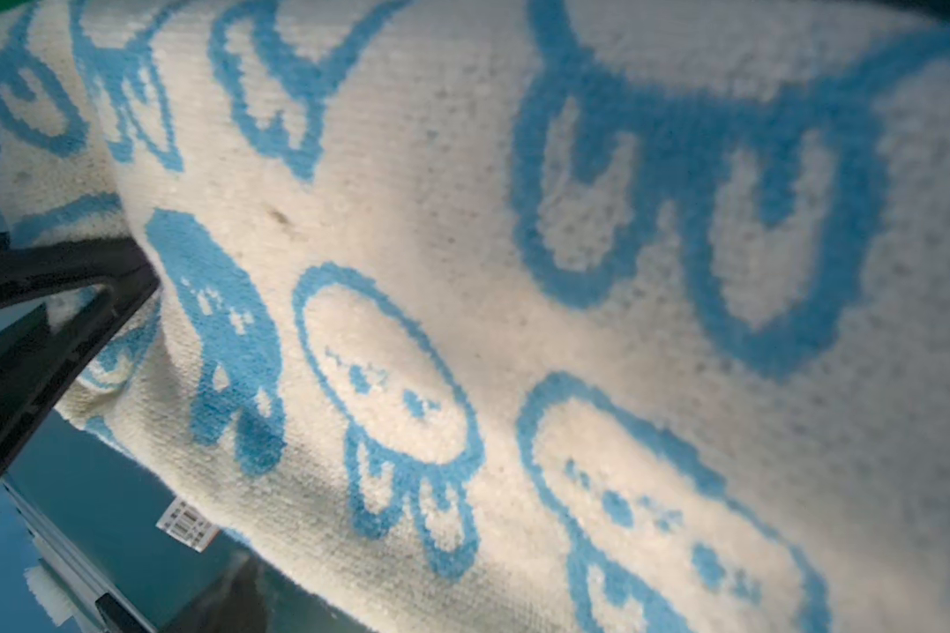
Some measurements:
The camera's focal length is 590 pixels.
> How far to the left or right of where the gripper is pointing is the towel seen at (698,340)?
Should be 2.2 centimetres right.
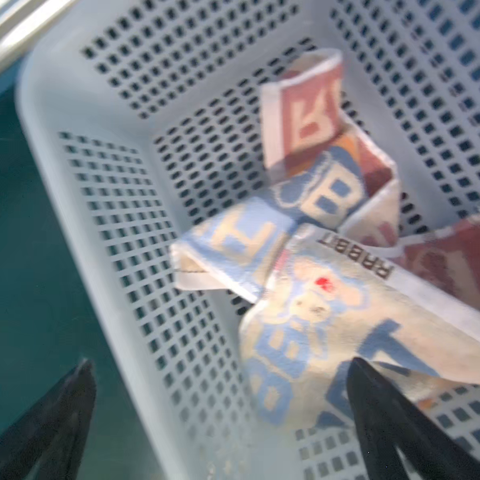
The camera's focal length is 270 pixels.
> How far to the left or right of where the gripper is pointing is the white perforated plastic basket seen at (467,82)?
Should be 16.1 centimetres right.
